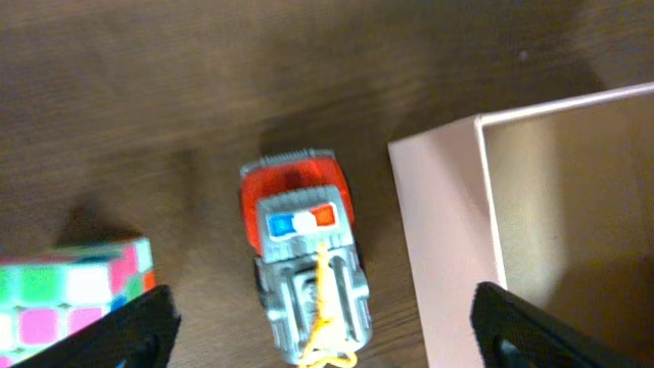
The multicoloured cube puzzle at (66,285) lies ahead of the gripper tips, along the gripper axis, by 4 cm.
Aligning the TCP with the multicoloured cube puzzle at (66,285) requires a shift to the left.
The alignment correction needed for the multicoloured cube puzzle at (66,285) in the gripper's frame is 12 cm to the left and 3 cm down.
